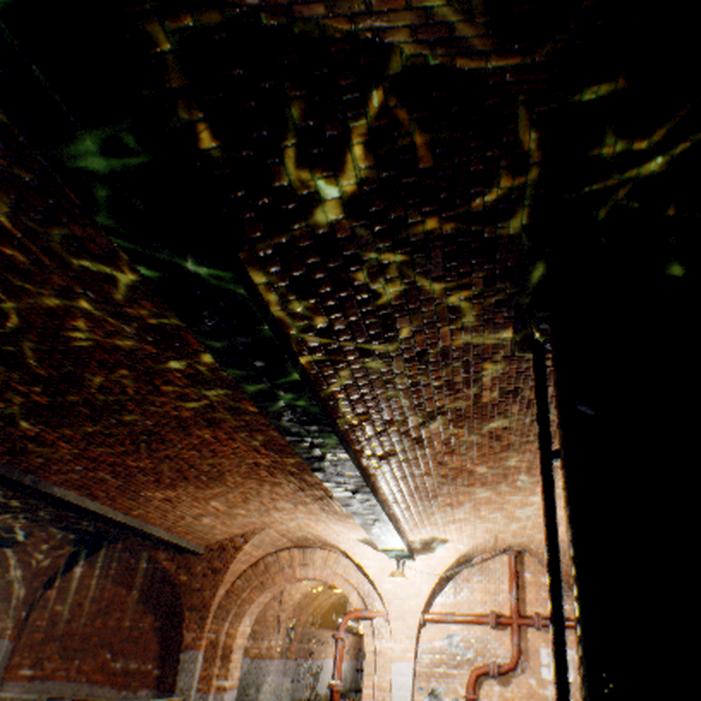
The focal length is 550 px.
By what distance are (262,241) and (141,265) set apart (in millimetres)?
708

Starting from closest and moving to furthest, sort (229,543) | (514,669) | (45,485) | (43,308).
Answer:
(43,308) < (45,485) < (514,669) < (229,543)

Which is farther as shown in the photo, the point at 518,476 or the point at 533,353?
the point at 518,476

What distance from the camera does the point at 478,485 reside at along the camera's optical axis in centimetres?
809

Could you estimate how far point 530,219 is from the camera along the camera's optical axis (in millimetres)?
3310

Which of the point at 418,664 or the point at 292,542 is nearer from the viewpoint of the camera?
the point at 418,664

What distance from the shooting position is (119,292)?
13.6ft

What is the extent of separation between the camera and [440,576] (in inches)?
479

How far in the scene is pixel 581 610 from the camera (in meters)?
2.38

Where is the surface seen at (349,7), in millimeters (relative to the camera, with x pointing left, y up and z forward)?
(-10, 1334, 2228)

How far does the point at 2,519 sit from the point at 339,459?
10.5 metres

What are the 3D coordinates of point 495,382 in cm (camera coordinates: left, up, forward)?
(-142, -32, 518)

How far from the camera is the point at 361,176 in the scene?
3001 millimetres

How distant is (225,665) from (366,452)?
31.2ft

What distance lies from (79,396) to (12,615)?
37.1ft

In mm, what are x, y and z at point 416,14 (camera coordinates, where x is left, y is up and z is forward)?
(-276, 1332, 2243)

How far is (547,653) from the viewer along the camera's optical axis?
11483 millimetres

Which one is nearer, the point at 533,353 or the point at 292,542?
the point at 533,353

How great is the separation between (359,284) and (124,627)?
44.7 ft

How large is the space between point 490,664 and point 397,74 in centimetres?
1245

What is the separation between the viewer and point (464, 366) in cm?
490

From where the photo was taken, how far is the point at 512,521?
1010cm

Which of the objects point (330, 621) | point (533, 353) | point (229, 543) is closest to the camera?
point (533, 353)
